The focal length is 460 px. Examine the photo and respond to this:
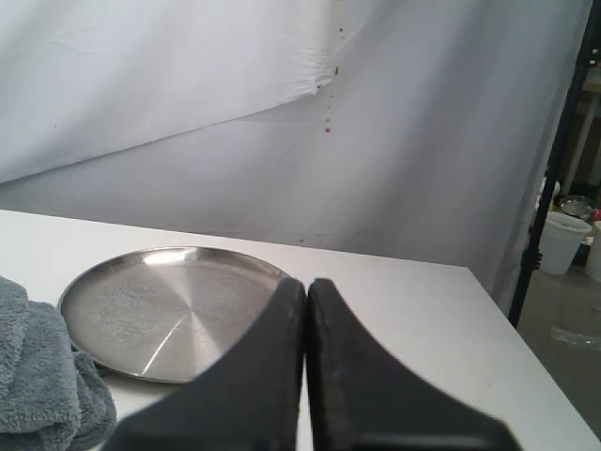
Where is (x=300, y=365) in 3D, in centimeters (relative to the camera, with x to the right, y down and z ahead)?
(0.0, 3.0, 8.7)

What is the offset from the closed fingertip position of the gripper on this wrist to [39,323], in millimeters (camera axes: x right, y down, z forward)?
(-191, 52, 221)

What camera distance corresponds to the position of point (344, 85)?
37.28 inches

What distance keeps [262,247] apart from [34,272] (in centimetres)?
29.8

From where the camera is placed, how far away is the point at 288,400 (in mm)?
63

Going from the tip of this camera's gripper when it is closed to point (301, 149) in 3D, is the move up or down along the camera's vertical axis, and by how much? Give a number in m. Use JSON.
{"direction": "up", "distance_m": 0.154}

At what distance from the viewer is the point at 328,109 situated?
37.84 inches

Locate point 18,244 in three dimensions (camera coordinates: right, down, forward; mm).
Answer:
(-363, 49, 603)

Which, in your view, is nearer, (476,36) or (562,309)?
(476,36)

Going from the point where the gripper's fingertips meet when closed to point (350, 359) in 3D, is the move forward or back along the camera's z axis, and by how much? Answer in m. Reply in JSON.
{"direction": "back", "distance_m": 0.042}

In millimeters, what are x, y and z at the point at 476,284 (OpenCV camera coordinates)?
(264, 116, 695)

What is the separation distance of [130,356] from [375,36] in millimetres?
743

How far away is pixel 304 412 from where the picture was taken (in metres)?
0.406

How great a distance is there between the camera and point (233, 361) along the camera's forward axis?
0.251 feet

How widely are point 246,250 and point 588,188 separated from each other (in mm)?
4029

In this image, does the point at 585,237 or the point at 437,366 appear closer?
the point at 437,366

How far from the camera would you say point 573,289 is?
2716 millimetres

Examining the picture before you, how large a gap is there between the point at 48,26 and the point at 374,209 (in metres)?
0.742

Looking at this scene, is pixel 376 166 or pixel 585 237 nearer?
pixel 376 166

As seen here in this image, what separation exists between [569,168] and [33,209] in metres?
3.935

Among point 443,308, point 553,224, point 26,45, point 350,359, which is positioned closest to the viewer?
point 350,359

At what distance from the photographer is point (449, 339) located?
1.776 ft

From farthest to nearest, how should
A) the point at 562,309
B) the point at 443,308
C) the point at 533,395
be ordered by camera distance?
the point at 562,309, the point at 443,308, the point at 533,395

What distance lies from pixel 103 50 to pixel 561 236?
278.4cm

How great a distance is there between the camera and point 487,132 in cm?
98.2

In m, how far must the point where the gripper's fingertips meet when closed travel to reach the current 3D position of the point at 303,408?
0.323

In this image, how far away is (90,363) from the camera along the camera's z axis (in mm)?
384
